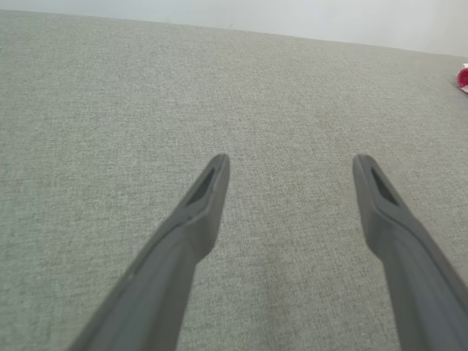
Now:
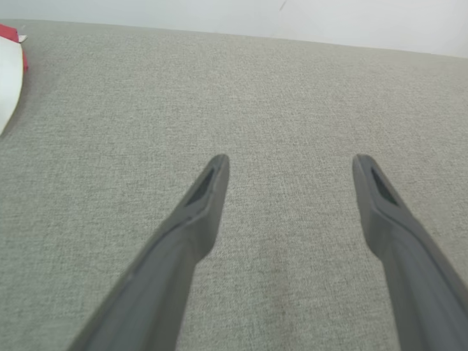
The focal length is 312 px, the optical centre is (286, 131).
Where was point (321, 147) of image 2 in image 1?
[271, 160]
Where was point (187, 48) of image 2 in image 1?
[122, 41]
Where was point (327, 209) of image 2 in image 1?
[274, 239]
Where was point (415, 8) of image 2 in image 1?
[381, 1]
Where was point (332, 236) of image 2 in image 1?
[279, 274]
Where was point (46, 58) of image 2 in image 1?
out of view
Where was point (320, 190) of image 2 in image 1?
[267, 215]
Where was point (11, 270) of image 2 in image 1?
out of view
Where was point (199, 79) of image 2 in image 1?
[131, 79]
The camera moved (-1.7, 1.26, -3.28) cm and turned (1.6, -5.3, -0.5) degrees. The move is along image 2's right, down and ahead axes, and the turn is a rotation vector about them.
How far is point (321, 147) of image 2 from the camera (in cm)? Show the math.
Match in image 1: (271, 160)
Lens distortion: small
Corrected for the turn = (271, 160) rotated by (-1.6, 5.3, 0.5) degrees = (300, 169)
Parallax in y = 169 - 147 = 22 px
Pixels from centre = 169 - 131 = 38 px
Depth = (focal length * move down - pixels from centre * move ahead) / parallax = (312 * 1.26 - 38 * (-3.28)) / 22 = (393.12 - (-124.64)) / 22 = 517.76 / 22 = 23.5 cm
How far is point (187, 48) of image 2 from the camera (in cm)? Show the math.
Match in image 1: (122, 41)
Lens distortion: small
Corrected for the turn = (122, 41) rotated by (-1.6, 5.3, 0.5) degrees = (159, 53)
Parallax in x = 159 - 187 = -28 px
Pixels from centre = 159 - 286 = -127 px
Depth = (focal length * move right - pixels from centre * move ahead) / parallax = (312 * (-1.7) - (-127) * (-3.28)) / (-28) = (-530.4 - 416.56) / (-28) = -946.96 / (-28) = 33.8 cm
